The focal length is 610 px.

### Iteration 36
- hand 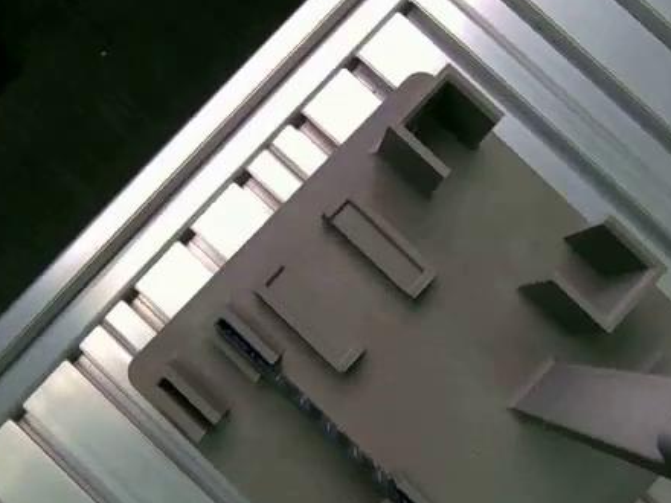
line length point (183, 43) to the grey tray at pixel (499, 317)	1029 mm
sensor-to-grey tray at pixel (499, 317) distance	288 mm

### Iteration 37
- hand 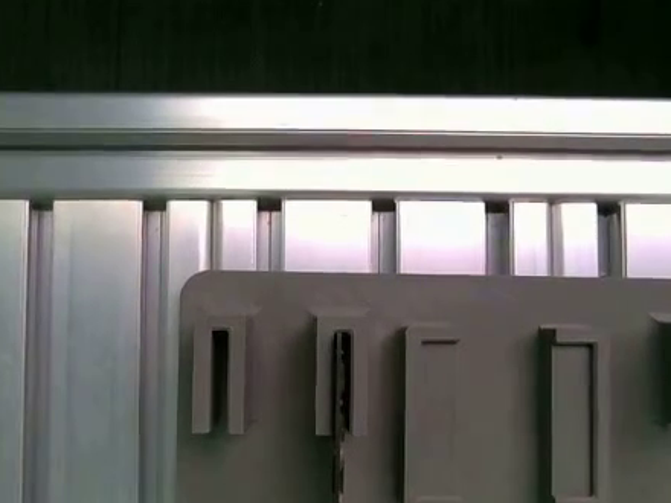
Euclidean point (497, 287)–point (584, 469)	63 mm
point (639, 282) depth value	210 mm

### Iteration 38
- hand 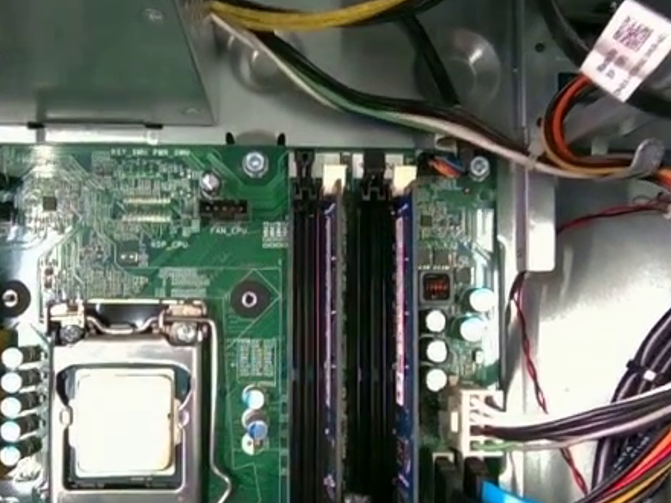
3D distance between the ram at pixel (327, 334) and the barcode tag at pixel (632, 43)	110 mm
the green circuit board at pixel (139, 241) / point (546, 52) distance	152 mm
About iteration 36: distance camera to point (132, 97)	1132 mm
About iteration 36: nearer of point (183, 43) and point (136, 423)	point (136, 423)
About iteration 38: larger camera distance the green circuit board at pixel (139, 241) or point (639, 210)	point (639, 210)
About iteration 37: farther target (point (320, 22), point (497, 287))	point (320, 22)
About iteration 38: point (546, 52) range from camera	217 mm
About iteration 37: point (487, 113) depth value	218 mm
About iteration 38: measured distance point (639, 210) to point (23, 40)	203 mm
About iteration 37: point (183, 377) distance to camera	196 mm
